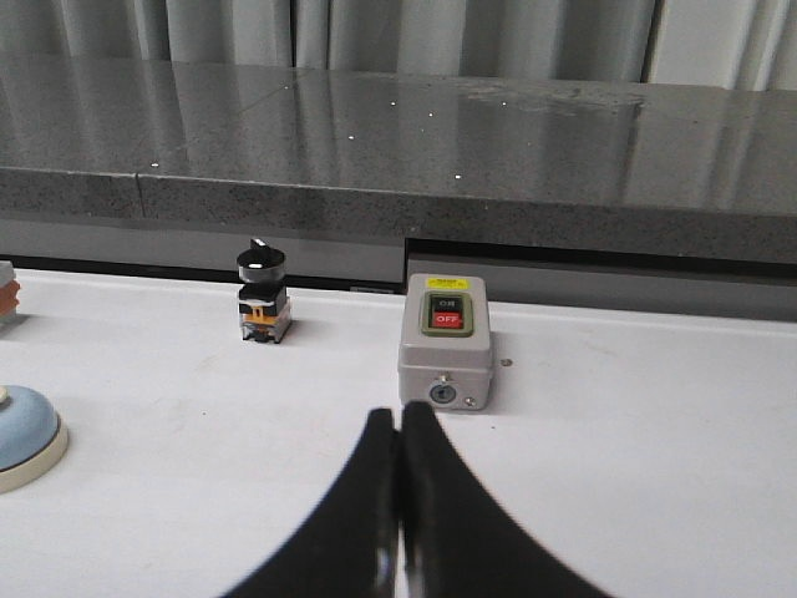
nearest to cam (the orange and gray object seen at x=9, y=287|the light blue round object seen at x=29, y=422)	The light blue round object.
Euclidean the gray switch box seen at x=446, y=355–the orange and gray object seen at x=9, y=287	333 mm.
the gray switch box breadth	53 mm.
